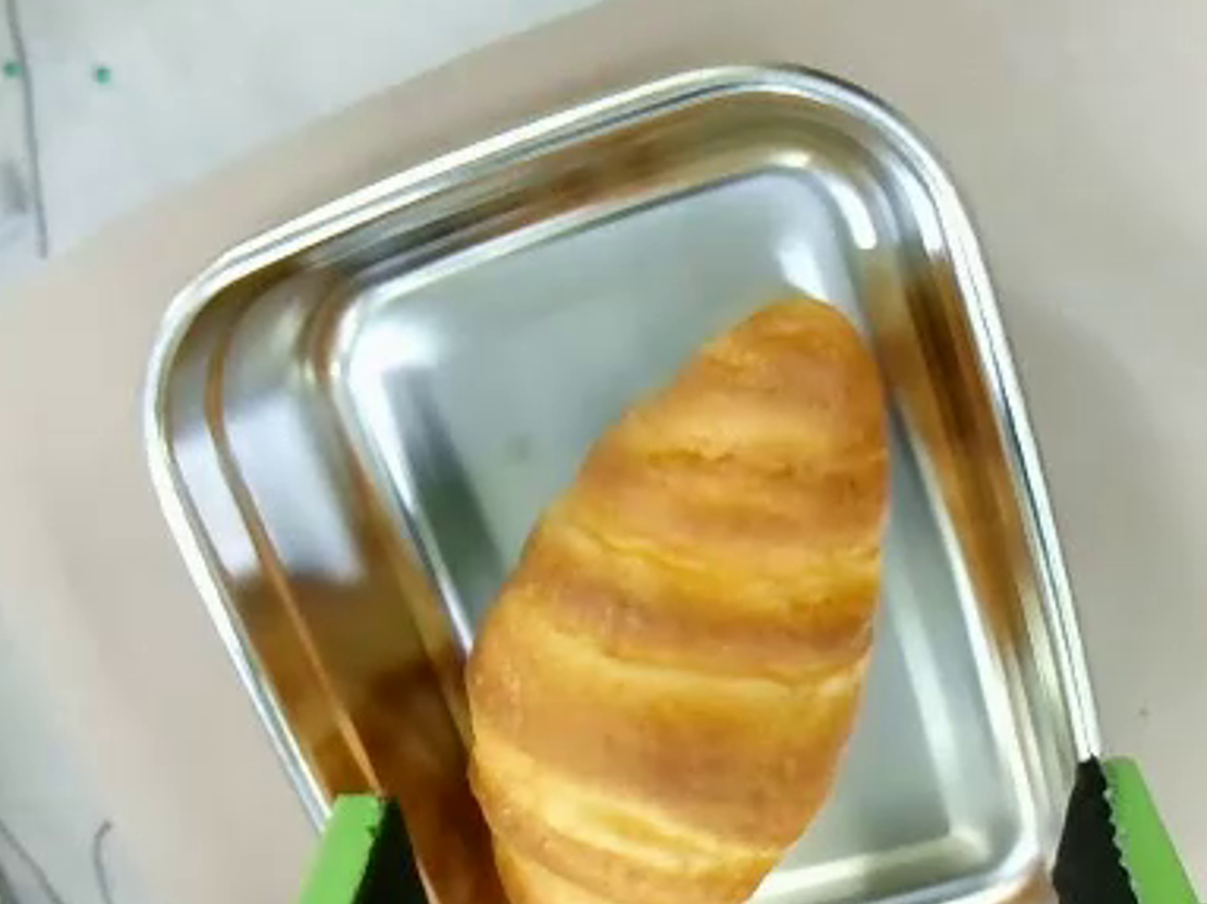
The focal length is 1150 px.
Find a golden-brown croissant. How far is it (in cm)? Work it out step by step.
Position in the image: (685, 628)
Edge pixels: (525, 551), (853, 732)
Span in pixels = sqrt((853 - 525)**2 + (732 - 551)**2) = 375 px
Actual span ~ 6.2 cm
Distance = focal length * actual span / span in pixels = 1150 * 6.2 / 375 = 19.0 cm
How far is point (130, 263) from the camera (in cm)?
21.8
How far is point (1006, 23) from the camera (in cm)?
17.7
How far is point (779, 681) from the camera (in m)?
0.176
